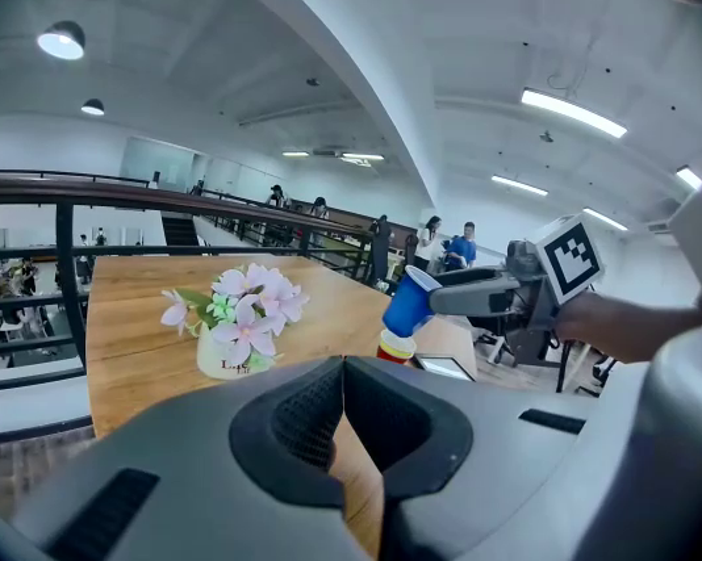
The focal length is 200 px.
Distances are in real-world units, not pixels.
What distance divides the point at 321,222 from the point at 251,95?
14.538ft

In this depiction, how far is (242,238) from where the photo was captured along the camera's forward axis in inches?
146.54

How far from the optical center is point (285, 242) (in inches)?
134.63

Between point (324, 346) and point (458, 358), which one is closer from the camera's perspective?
point (324, 346)

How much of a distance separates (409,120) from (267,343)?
9.025 feet

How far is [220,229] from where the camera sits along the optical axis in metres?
3.948

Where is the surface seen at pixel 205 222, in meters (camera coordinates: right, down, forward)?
(-3.689, -1.422, 4.196)

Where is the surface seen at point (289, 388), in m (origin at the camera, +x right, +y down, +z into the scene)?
(-0.024, 0.044, 0.074)

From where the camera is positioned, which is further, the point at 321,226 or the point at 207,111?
the point at 207,111

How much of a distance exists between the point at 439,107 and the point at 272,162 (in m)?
5.152

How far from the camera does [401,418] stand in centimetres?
7.1

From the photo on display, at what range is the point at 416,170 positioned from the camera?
9.265 feet

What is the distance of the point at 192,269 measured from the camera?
555 millimetres

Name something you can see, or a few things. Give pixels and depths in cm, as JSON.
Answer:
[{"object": "blue cup", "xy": [413, 304], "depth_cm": 22.8}]

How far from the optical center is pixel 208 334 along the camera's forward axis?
0.252 m

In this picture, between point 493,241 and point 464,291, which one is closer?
point 464,291

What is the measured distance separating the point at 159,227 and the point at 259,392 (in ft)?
14.073

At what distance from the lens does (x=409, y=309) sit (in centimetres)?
23.2
